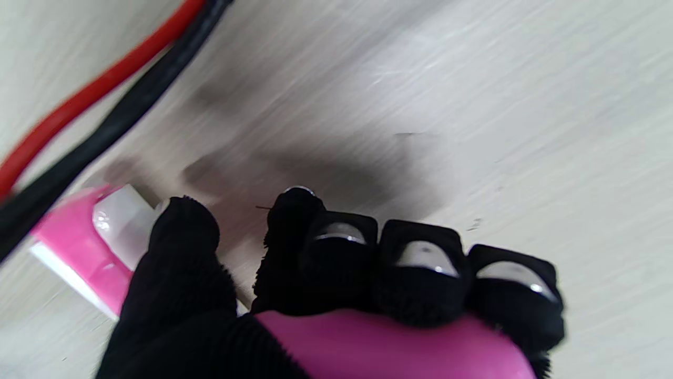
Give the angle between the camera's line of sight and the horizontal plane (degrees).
64
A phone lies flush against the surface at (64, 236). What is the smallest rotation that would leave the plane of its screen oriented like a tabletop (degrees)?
51
